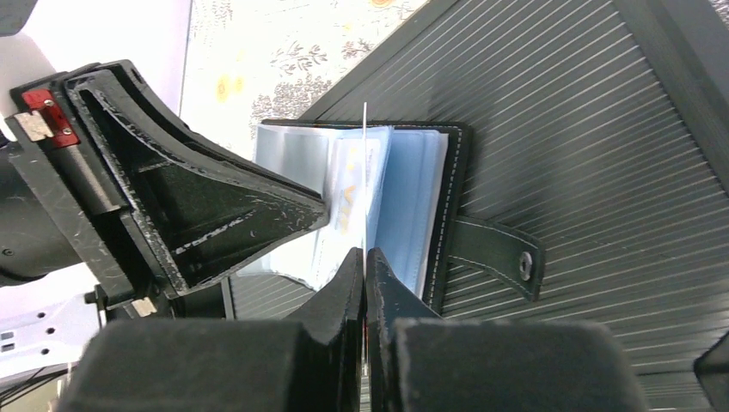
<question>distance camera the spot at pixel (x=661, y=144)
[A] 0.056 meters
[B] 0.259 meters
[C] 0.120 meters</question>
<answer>C</answer>
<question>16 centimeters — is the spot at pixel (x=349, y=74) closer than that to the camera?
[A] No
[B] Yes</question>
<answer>A</answer>
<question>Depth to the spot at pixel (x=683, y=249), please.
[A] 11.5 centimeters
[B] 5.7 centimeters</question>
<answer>A</answer>
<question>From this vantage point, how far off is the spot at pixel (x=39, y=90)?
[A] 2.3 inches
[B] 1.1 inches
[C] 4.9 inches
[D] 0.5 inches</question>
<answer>C</answer>
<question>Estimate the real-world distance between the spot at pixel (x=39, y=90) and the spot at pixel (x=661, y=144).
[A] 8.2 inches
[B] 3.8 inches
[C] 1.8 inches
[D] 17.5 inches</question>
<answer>A</answer>
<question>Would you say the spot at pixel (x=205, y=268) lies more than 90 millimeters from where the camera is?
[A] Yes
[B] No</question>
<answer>A</answer>
